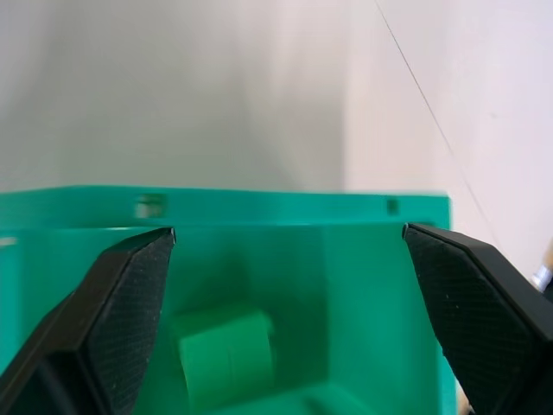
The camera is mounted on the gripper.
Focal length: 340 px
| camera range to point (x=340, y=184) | 21.1 cm |
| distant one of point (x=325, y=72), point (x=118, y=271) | point (x=325, y=72) |
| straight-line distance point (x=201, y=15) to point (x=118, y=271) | 15.0 cm |
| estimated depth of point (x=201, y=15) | 17.0 cm |
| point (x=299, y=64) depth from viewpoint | 19.9 cm |
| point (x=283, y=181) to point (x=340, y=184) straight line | 4.1 cm |
